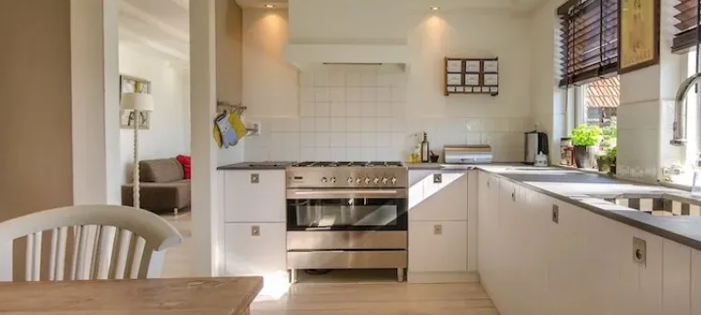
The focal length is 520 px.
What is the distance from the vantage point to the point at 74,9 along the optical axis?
90.6 inches

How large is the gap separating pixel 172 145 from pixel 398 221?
236 inches

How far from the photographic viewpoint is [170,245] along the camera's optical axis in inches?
48.8

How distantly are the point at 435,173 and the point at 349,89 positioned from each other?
1.07 metres

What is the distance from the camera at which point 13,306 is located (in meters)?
0.99

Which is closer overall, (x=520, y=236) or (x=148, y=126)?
(x=520, y=236)

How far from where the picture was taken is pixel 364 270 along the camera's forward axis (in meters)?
4.11

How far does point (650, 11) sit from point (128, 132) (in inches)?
268

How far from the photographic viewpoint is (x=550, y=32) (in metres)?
3.78

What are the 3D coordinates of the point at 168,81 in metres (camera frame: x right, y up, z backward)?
(-2.90, 1.21, -8.74)

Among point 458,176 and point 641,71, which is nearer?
point 641,71

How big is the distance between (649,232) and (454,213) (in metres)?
2.49

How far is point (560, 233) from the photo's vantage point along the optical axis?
187 centimetres

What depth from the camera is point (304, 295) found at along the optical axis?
137 inches

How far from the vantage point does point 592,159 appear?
10.4ft

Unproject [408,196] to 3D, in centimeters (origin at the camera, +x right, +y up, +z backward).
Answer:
(42, -28, -369)

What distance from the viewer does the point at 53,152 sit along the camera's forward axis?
7.60 ft

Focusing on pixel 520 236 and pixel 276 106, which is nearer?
pixel 520 236

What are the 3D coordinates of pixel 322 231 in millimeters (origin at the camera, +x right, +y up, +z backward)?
(-195, -526, -3729)

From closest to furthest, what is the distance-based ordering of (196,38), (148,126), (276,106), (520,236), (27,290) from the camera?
(27,290) → (520,236) → (196,38) → (276,106) → (148,126)

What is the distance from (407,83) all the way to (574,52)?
1.31 m

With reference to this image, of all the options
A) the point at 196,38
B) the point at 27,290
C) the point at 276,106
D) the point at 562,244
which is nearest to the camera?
the point at 27,290

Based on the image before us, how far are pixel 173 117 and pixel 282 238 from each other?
5700 millimetres
